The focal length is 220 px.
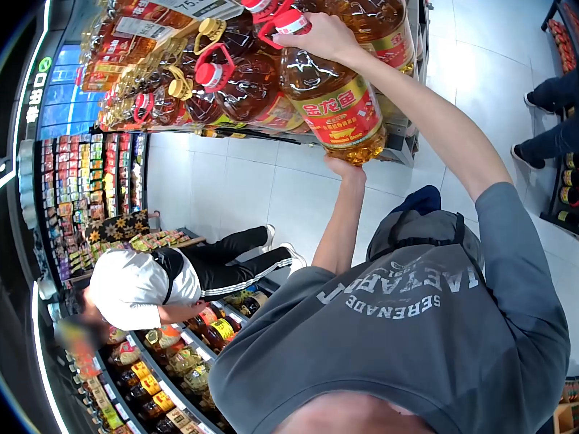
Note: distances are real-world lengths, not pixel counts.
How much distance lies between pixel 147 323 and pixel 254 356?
0.866 m

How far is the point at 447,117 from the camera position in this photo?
181 mm

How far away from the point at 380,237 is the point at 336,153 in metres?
0.235

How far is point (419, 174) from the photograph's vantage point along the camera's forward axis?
3.818 feet

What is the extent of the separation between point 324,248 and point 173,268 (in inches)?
35.65

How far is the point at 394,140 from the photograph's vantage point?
48.6 cm

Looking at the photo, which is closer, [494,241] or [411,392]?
[411,392]

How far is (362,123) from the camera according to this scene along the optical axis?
1.197ft

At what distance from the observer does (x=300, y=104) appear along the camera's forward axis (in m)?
0.350

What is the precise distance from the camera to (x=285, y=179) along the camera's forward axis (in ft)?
5.581

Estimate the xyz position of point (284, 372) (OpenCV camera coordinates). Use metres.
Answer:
(-0.007, 0.144, 0.170)

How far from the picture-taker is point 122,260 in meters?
0.839

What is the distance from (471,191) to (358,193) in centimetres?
26.1

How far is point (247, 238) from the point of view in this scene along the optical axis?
5.406 ft

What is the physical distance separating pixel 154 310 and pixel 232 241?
32.41 inches

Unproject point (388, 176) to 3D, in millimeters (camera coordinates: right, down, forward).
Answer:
(645, -274, 1344)

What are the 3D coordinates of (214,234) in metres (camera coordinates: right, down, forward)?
(-0.884, 0.203, 2.523)

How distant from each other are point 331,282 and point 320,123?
0.933 ft

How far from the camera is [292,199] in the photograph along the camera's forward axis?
1.704 m
